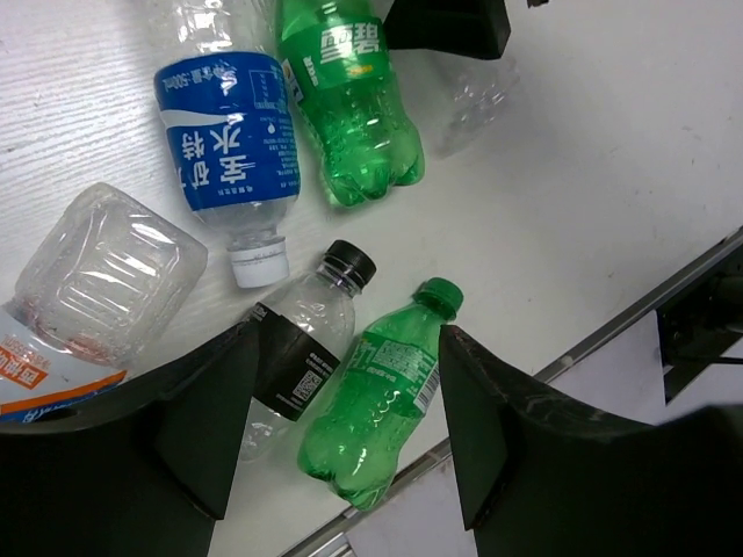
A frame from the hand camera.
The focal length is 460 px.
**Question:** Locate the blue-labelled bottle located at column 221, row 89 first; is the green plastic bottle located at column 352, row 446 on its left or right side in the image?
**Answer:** right

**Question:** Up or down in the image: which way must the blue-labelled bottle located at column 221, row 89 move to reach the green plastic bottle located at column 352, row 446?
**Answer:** down

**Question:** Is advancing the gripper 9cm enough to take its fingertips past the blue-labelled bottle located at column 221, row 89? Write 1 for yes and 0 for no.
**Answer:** 0

